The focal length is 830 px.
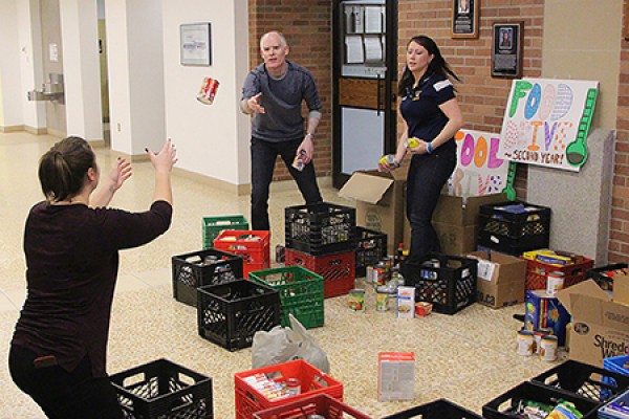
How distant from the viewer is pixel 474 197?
5414 mm

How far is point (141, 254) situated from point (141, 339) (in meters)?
1.88

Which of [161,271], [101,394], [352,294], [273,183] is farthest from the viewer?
[273,183]

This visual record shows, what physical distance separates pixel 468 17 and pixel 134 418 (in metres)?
4.10

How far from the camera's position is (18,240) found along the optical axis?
22.0 ft

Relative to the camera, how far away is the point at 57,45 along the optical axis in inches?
530

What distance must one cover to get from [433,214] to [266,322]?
174 cm

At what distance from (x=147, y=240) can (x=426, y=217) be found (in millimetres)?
2831

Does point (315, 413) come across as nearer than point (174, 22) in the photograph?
Yes

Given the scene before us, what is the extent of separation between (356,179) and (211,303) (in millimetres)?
1938

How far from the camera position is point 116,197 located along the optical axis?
8.58 meters

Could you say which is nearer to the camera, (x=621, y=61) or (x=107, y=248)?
(x=107, y=248)

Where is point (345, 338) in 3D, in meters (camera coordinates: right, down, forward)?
(0.16, 0.69, 4.43)

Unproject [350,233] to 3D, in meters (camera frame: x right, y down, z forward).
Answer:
(0.23, 0.15, 5.35)

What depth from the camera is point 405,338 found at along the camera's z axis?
4418 millimetres

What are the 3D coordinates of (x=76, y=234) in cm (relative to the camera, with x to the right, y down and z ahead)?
(-74, 8, 259)

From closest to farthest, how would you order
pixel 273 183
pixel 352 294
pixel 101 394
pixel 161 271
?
pixel 101 394 → pixel 352 294 → pixel 161 271 → pixel 273 183

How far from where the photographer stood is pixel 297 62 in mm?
8523

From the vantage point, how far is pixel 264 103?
18.7 ft

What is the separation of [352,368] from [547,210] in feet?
6.59

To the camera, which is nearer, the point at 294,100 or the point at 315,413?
the point at 315,413

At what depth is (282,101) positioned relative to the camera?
570 centimetres

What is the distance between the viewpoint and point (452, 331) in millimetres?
4523
